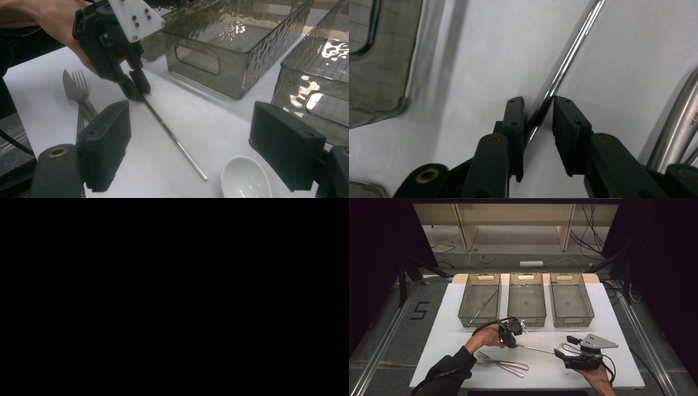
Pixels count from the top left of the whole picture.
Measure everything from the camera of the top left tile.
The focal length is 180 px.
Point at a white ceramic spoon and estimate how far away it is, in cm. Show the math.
Pixel: (245, 180)
Edges: (221, 177), (267, 177)
Apparent size = 267 - 221 = 46 px
Actual size ≈ 4.2 cm
Depth = focal length * actual size / apparent size = 180 * 4.2 / 46 = 16.4 cm
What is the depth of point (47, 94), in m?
0.333
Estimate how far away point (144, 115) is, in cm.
26.2
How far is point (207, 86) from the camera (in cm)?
28.4
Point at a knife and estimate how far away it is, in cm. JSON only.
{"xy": [67, 84], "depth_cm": 31.9}
